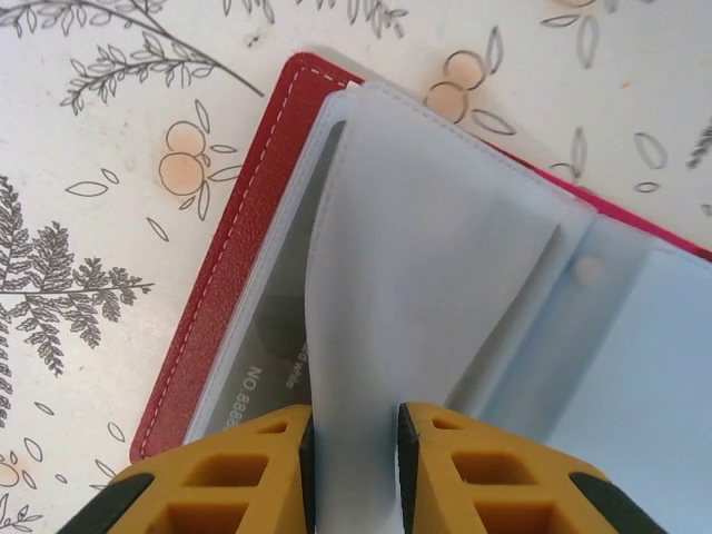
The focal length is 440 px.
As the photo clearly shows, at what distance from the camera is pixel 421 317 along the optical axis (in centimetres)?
8.9

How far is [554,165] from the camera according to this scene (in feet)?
0.33

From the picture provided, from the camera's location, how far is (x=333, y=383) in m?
0.09

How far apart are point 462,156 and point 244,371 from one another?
0.06m

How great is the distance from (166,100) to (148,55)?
0.01 metres

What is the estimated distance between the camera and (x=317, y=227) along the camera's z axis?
85 mm

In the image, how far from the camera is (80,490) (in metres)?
0.11

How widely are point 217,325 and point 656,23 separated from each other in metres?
0.12

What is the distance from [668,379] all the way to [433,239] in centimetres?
6.1

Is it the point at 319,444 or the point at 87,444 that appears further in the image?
the point at 87,444

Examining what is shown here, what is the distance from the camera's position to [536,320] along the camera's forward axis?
3.65 inches

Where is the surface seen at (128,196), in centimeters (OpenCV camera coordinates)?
(-5.3, -1.6, 10.0)

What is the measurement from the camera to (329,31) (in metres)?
0.09

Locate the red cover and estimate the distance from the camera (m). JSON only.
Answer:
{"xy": [217, 302], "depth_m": 0.097}

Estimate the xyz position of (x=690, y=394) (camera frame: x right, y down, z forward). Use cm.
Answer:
(7.3, 2.8, 9.6)

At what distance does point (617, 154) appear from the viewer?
3.92 inches
